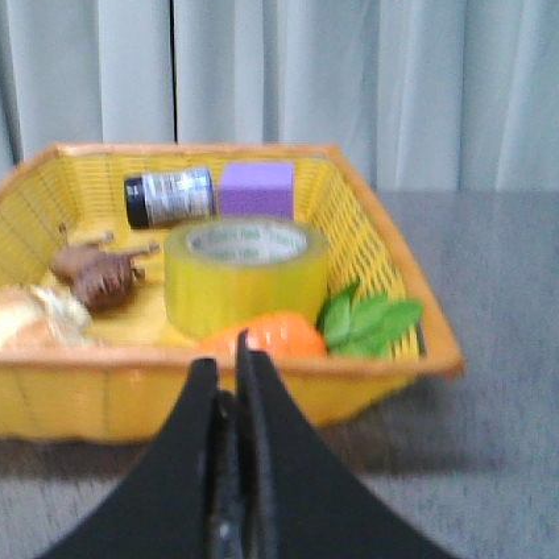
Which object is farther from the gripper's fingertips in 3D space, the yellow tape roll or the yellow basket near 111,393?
The yellow tape roll.
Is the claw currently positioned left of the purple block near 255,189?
Yes.
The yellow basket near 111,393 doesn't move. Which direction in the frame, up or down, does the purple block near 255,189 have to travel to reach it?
Down.
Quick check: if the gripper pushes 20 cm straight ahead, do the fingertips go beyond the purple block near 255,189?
No.
